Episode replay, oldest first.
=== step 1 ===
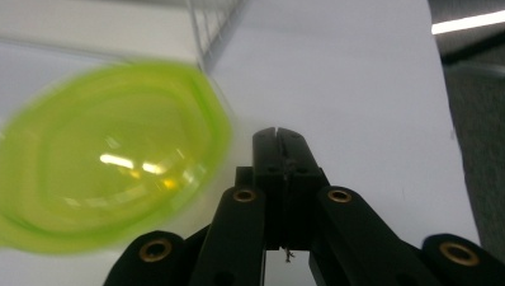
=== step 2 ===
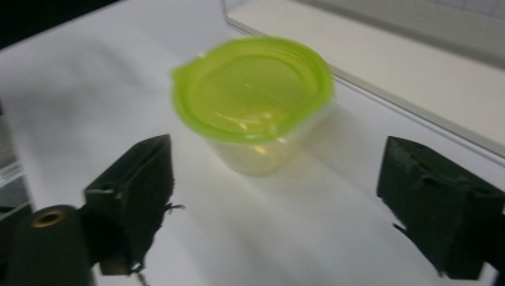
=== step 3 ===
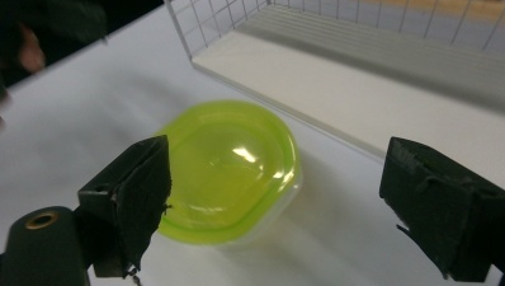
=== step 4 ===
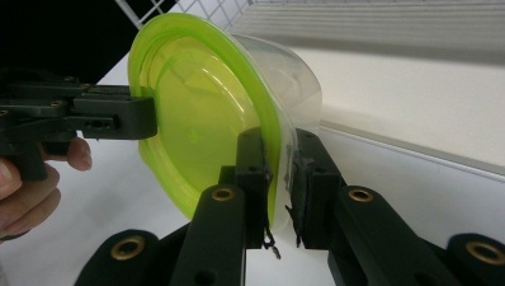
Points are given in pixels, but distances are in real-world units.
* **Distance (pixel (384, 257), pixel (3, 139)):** 16.0 centimeters.
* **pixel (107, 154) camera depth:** 33.3 centimeters.
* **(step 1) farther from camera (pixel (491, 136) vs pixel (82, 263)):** Pixel (491, 136).
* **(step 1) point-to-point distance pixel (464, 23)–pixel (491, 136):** 66.9 centimeters.
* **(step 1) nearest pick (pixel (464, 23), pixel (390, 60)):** Pixel (390, 60).
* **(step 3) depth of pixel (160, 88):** 33.6 centimeters.
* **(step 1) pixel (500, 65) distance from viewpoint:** 120.1 centimeters.
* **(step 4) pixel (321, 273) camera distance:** 17.6 centimeters.
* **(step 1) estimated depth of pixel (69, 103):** 14.3 centimeters.
